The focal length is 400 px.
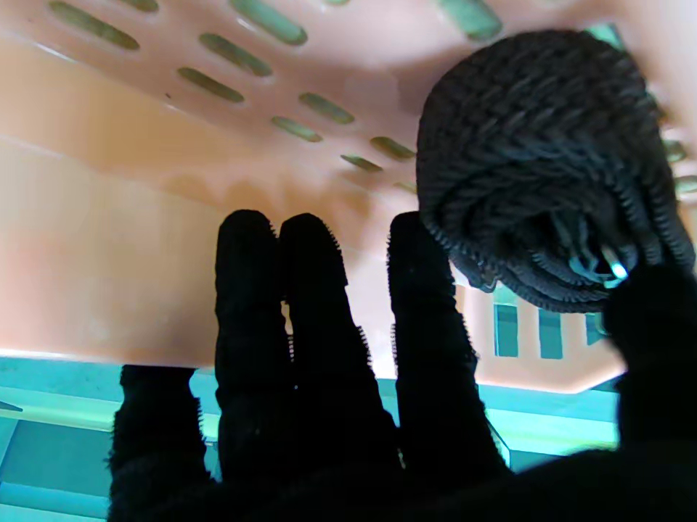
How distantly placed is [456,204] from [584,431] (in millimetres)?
430

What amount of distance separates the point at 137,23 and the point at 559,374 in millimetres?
206

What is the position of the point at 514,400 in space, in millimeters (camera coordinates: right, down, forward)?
(178, 150, 428)

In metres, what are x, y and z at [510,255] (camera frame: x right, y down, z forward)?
(0.042, -0.001, 0.104)

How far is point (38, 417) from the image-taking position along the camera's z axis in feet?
1.29

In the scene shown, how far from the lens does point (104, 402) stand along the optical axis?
0.40 metres

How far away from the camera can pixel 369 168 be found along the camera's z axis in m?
0.15

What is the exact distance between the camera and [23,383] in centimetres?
40.3

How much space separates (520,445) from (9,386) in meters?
0.53

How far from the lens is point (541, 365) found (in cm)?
18.7

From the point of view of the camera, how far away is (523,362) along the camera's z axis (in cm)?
19.1

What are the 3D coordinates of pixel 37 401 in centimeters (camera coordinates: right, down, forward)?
(-31.8, 14.4, 39.8)

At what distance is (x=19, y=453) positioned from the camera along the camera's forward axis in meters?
0.38

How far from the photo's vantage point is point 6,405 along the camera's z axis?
1.297ft

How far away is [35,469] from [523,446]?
486 mm

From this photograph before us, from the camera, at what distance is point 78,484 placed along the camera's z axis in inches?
14.77

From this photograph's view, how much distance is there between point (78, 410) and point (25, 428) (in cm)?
5.3

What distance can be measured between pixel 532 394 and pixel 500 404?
1.47 inches
